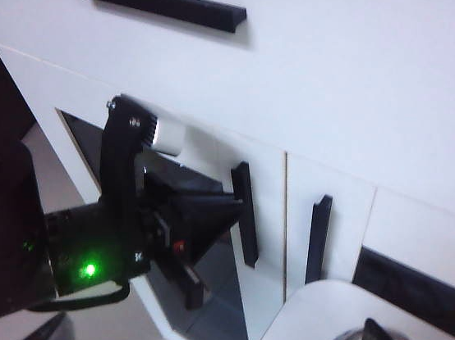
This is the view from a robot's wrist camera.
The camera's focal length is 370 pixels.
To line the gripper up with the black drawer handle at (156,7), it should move five centimetres left and five centimetres up.
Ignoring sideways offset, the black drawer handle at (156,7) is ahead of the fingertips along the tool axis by nineteen centimetres.
